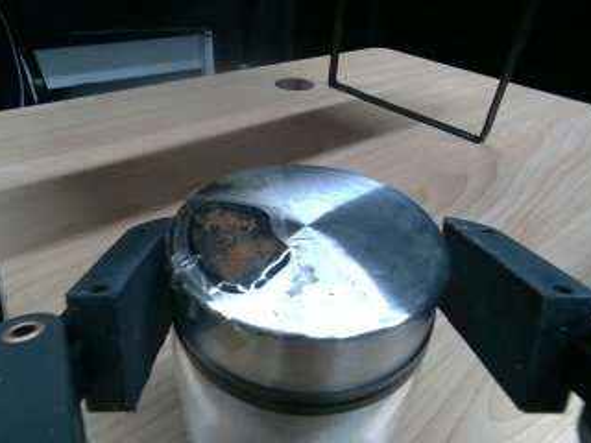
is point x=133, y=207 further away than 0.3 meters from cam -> no
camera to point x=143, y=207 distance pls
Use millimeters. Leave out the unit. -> 159
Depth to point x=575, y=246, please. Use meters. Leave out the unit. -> 0.170
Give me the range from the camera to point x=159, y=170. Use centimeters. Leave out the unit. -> 18.2
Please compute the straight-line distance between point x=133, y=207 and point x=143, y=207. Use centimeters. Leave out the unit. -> 0.4
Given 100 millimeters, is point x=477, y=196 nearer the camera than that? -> no
